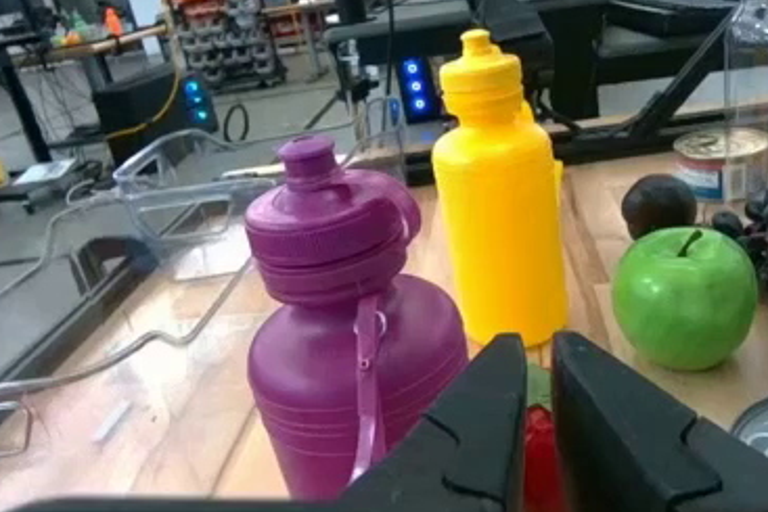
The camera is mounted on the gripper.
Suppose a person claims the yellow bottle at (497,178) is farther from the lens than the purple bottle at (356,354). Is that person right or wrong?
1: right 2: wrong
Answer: 1
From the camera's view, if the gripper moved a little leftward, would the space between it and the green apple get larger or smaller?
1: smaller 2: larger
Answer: 2
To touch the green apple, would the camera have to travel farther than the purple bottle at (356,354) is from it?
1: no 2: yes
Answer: 2
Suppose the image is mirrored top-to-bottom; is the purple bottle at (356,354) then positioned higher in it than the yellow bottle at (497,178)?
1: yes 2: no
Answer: 1
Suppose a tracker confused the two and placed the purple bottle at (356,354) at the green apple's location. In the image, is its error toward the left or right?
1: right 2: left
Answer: 1
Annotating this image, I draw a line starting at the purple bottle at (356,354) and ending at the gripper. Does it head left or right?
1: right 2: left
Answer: 1
